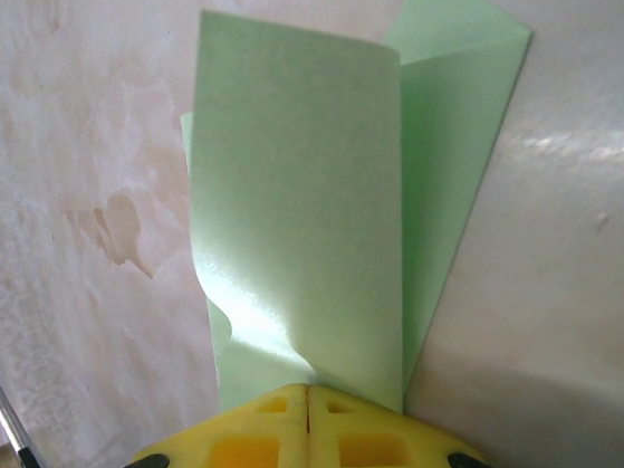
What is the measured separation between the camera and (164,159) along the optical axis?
0.388 ft

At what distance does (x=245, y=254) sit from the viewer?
0.084 metres

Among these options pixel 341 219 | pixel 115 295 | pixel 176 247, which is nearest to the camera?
pixel 341 219

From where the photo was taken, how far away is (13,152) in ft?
0.780

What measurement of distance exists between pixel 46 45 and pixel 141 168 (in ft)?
0.270

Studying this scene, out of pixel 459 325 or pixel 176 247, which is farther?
pixel 176 247

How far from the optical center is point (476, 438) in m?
0.068

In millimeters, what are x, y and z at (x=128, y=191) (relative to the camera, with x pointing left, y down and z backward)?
(59, -14, -139)

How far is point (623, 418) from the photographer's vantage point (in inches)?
2.07

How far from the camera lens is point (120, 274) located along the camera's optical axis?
161 mm

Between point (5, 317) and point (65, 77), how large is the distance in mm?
336

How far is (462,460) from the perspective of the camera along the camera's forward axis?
0.201 ft

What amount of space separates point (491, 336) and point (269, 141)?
45 millimetres

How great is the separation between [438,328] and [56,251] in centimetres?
21.1

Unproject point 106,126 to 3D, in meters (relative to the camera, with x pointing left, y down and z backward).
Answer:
(0.066, -0.035, -0.140)

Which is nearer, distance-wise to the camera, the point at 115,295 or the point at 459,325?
the point at 459,325

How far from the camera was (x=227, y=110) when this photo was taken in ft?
0.245

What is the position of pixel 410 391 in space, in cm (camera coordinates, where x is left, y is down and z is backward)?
(-1.7, 2.7, -7.5)

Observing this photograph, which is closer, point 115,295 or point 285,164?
point 285,164

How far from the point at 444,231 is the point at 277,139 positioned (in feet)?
0.097

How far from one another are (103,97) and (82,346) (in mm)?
142

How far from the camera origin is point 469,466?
60mm

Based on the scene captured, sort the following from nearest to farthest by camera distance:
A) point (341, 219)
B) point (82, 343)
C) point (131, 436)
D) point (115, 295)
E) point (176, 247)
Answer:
point (341, 219) → point (176, 247) → point (115, 295) → point (131, 436) → point (82, 343)
